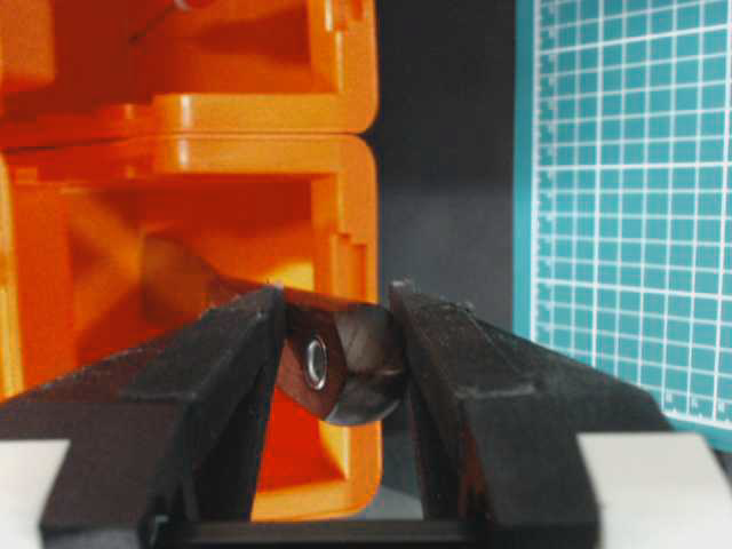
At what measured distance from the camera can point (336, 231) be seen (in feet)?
0.626

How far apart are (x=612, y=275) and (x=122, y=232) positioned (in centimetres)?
21.1

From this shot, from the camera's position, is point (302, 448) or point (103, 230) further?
point (103, 230)

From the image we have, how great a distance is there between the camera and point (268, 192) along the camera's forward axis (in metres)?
0.257

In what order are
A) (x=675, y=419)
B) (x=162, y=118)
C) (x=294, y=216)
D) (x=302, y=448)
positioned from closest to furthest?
(x=162, y=118)
(x=302, y=448)
(x=294, y=216)
(x=675, y=419)

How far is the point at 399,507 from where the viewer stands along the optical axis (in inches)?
15.27

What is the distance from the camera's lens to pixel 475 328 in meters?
0.112

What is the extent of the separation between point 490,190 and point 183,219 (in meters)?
0.141

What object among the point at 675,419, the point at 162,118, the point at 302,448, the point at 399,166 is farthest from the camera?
the point at 399,166

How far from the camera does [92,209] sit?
308mm

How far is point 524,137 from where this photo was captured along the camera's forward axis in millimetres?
325

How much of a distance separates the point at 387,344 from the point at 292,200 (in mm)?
121

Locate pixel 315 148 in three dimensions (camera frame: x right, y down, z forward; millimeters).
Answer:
(-9, -31, 184)

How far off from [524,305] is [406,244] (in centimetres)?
7.4

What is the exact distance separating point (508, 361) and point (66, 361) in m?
0.103

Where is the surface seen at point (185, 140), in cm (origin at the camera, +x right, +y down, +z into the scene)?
(-4.0, -3.1, 17.4)

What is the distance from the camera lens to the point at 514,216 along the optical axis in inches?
13.07

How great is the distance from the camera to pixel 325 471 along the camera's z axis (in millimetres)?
203

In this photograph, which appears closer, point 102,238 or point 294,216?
point 294,216

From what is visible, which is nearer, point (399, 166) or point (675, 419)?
point (675, 419)

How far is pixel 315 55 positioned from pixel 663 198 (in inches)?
6.43

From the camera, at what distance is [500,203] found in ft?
1.108

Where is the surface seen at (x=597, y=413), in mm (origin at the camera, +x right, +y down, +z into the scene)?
(27, 16, 80)
